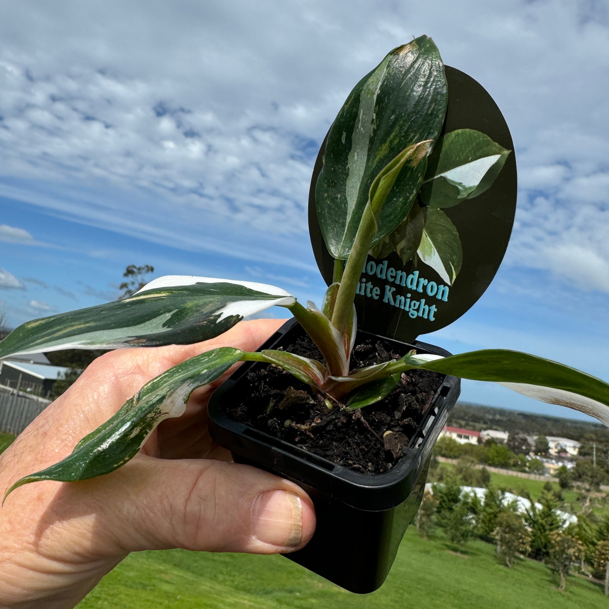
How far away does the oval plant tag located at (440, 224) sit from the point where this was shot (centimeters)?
24.7 centimeters.
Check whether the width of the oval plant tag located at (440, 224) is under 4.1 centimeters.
No.
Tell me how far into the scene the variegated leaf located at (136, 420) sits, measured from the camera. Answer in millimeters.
178 millimeters.
